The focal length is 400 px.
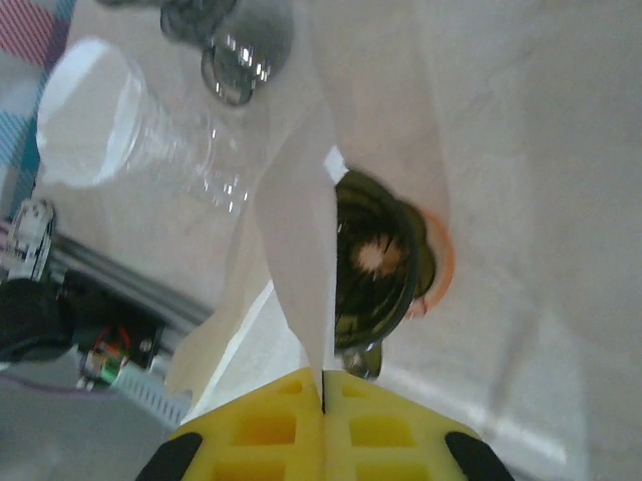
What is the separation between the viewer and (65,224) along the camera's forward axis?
0.586 m

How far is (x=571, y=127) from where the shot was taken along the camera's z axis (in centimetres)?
30.8

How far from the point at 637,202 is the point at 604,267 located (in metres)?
0.052

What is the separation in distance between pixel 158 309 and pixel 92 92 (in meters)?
0.287

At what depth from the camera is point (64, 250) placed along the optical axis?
1.918 ft

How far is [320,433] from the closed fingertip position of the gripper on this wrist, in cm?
3.1

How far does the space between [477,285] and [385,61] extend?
0.226 m

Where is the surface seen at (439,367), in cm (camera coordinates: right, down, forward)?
(10.8, 11.0, 34.4)

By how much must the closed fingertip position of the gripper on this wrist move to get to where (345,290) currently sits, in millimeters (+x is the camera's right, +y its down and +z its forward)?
(19, -1, 189)

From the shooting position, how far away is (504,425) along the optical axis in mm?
320

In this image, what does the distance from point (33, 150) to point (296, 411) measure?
31.43 inches

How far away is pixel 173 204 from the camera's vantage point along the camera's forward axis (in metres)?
0.491

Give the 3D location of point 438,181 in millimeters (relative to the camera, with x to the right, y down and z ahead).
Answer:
(109, -54, 351)

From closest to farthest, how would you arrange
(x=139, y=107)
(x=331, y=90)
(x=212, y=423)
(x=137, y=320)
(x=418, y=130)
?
(x=212, y=423) < (x=139, y=107) < (x=418, y=130) < (x=331, y=90) < (x=137, y=320)

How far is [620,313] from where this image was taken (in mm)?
290

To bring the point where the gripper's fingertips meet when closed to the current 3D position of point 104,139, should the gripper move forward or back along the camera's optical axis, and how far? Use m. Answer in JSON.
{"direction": "forward", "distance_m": 0.182}

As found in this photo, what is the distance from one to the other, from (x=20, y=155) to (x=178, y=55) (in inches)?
14.77

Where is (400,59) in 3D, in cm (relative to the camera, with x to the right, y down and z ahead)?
(8.0, -17.2, 37.0)

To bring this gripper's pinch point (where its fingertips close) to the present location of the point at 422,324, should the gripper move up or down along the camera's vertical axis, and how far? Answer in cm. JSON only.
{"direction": "down", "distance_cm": 3.9}

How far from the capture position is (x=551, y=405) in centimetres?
30.6

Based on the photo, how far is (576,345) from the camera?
0.987 feet

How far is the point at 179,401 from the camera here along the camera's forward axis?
1.547 feet

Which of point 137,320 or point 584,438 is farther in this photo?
point 137,320

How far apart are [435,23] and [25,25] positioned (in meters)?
0.635

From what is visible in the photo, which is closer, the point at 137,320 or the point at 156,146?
the point at 156,146

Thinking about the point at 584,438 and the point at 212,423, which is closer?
the point at 212,423

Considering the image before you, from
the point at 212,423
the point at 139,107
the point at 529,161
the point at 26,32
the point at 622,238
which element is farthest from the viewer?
the point at 26,32
